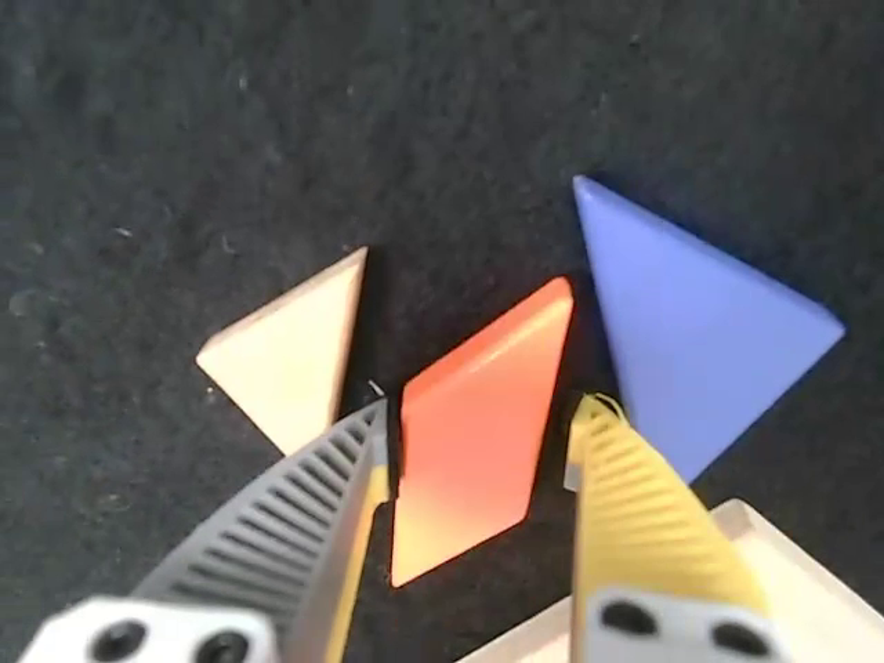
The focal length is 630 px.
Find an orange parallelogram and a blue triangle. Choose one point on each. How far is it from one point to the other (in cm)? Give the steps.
Orange parallelogram: pixel (478, 428), depth ≈ 10.7 cm
Blue triangle: pixel (684, 339), depth ≈ 9.6 cm
Offset across the image ≈ 3.4 cm
Depth offset = 10.7 - 9.6 = 1.1 cm
Straight-line distance = sqrt(offset across the image^2 + depth offset^2) = sqrt(3.4^2 + 1.1^2) = 3.6 cm
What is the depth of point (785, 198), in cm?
8.9
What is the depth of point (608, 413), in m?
0.11
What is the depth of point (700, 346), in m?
0.10
